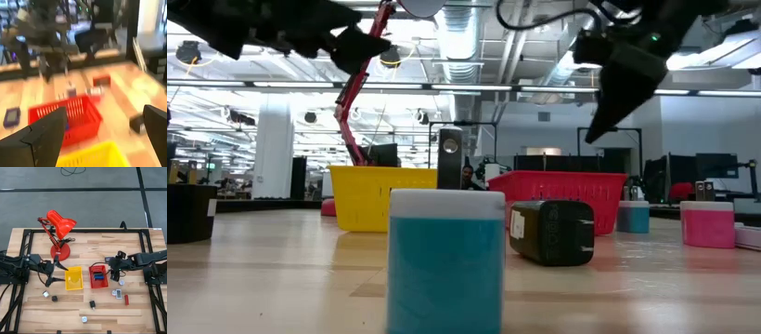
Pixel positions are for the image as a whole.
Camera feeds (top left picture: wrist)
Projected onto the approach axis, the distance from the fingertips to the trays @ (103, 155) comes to 0.116 meters.
